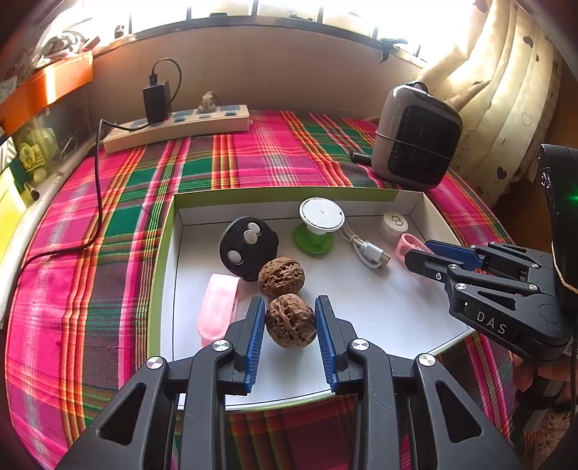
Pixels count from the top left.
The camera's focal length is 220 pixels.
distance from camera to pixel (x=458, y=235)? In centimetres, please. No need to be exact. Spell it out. Twenty-three centimetres
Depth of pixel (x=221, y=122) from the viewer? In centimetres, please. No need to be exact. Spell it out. Twenty-nine centimetres
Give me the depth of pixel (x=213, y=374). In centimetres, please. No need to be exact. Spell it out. Six centimetres
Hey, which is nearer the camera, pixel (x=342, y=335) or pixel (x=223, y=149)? Pixel (x=342, y=335)
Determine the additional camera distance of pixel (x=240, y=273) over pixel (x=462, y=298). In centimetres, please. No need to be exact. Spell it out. Five centimetres
